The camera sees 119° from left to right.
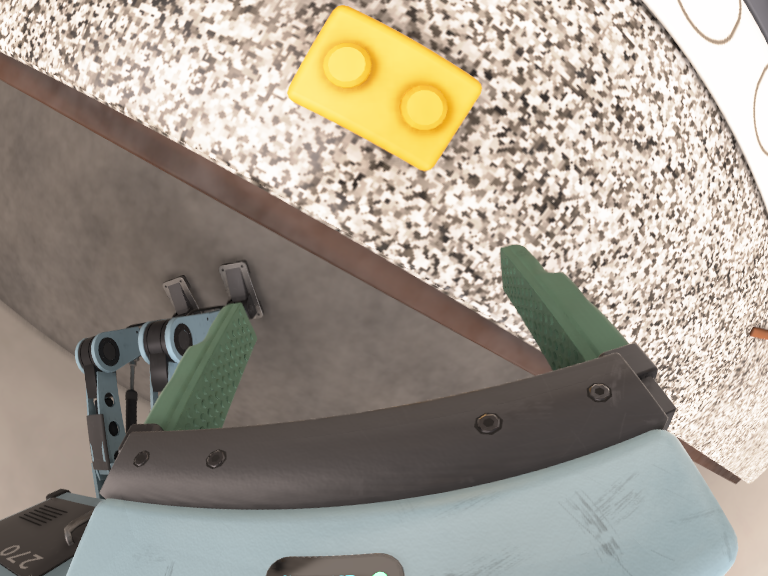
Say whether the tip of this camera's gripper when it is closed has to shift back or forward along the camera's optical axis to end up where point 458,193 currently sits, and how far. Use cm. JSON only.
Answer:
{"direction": "forward", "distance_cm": 8.3}

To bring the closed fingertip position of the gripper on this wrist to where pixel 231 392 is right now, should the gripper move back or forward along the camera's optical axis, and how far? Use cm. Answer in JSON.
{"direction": "back", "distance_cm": 2.7}

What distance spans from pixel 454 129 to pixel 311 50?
0.280 ft

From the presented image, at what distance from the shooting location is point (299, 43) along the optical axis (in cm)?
18.6

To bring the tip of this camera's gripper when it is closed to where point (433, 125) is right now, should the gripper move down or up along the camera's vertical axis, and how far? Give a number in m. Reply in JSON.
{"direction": "up", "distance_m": 0.084}

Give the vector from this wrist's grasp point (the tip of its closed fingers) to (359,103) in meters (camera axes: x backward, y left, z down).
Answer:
(-0.019, 0.007, -0.097)

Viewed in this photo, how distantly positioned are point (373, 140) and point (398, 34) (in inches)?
2.31

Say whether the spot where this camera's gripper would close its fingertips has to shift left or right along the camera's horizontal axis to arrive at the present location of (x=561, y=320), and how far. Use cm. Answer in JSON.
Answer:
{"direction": "right", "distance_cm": 5.5}

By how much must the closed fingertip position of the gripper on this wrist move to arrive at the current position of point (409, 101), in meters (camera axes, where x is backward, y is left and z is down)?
(-0.012, -0.018, -0.094)

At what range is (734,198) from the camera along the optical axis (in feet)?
0.77

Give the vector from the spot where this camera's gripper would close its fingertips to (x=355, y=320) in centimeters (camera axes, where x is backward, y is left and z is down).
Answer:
(-100.5, 8.4, 9.9)

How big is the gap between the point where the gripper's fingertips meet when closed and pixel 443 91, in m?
0.11

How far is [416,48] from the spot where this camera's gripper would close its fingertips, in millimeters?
126

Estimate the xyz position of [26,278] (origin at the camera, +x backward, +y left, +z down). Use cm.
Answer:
(-103.2, 149.9, -4.0)

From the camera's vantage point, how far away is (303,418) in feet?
4.49

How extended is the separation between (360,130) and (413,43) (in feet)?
0.18

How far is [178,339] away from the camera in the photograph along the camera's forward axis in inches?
25.09

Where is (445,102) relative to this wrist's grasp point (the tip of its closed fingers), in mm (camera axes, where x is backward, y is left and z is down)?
(-14, -36, -96)

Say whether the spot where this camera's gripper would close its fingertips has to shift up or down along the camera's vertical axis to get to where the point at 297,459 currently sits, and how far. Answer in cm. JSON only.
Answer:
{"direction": "down", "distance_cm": 2.6}

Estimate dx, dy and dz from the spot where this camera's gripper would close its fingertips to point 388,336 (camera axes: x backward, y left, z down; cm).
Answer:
(-103.8, -2.0, 15.4)
